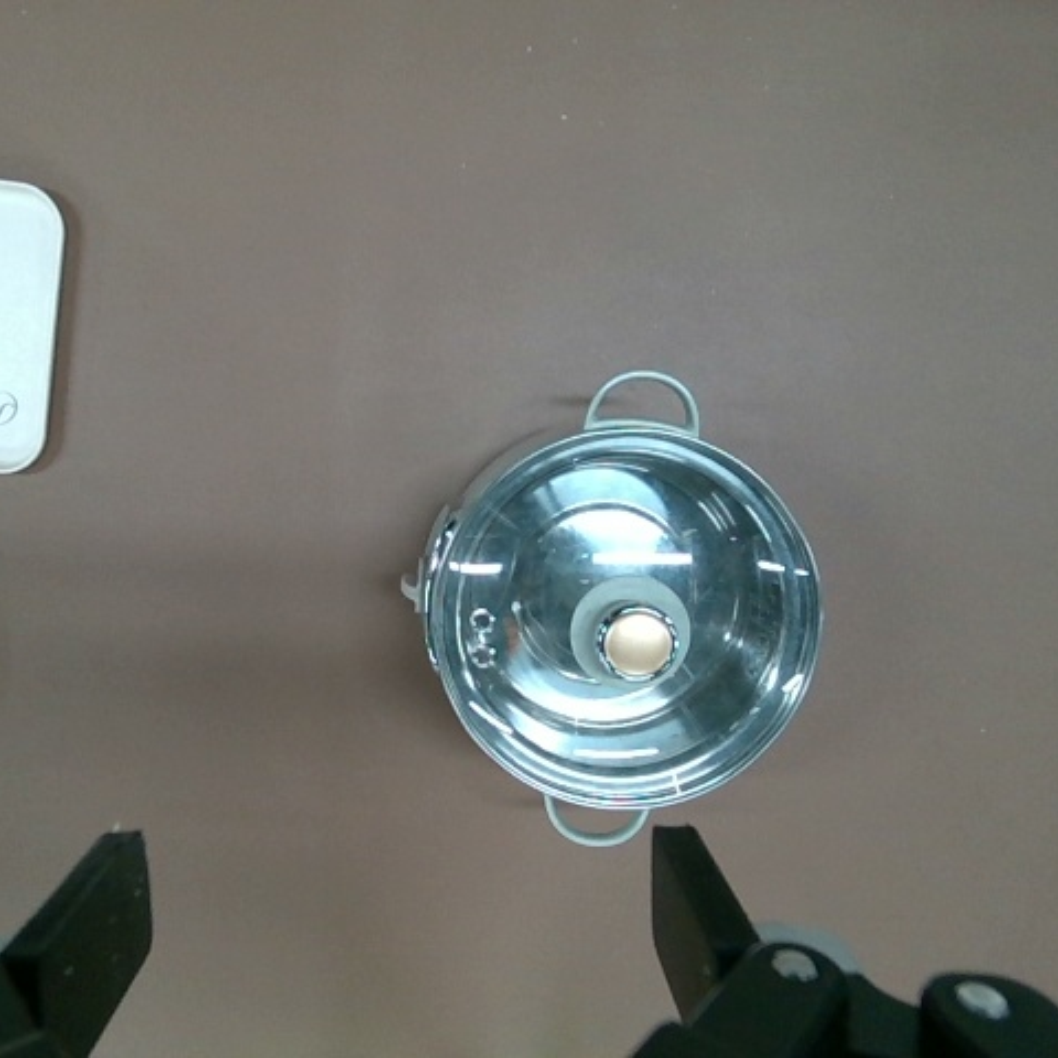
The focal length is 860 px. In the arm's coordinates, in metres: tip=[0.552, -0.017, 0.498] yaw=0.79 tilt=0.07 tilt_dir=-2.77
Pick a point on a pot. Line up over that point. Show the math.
Pot: pixel (616, 589)
Spot straight below the gripper: (473, 569)
Gap right in the picture ≈ 0.086 m
Gap up in the picture ≈ -0.005 m
Picture right, in the arm's axes = (cos(yaw), sin(yaw)) = (cos(0.79), sin(0.79)) = (0.704, 0.710)
Picture up, in the arm's axes = (-sin(yaw), cos(yaw)) = (-0.710, 0.704)
Move = gap right · picture right + gap up · picture up = 0.086 · (0.704, 0.710) + (-0.005) · (-0.710, 0.704) = (0.064, 0.058) m
New position = tip + move = (0.552, -0.017) + (0.064, 0.058) = (0.616, 0.041) m
Distance to move = √(0.064² + 0.058²) = 0.086 m
Lined up to begin with (within 0.02 m)? 0.086 ≥ 0.02, so no
